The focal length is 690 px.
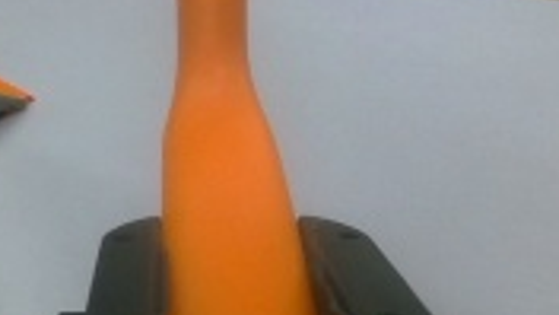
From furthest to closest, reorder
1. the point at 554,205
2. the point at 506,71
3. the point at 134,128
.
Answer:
the point at 506,71 → the point at 134,128 → the point at 554,205

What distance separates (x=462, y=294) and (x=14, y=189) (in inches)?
5.67

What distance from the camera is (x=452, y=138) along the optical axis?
0.843 ft

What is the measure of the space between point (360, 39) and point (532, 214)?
0.120m

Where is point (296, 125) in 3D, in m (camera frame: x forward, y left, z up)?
(0.260, -0.005, 0.011)

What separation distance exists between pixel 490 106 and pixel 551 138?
2.5cm

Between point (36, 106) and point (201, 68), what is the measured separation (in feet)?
0.565

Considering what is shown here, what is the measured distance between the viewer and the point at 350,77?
0.948 ft

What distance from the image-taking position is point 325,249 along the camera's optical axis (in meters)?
0.097

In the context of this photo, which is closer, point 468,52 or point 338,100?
point 338,100

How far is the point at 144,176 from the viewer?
0.231m

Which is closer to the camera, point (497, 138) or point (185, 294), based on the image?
point (185, 294)

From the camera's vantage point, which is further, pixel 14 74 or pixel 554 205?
pixel 14 74

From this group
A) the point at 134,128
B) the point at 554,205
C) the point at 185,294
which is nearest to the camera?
the point at 185,294

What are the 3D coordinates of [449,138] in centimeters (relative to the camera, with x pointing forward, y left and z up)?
(25.7, -5.8, 0.6)

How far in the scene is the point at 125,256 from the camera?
93mm

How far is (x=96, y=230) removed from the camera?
209mm

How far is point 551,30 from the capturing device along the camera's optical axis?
326mm

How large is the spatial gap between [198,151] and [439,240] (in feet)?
0.429

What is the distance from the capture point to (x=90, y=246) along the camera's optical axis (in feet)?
0.663

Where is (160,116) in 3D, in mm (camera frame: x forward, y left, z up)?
(262, 46, 16)

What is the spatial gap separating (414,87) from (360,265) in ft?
0.658

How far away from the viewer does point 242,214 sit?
93mm
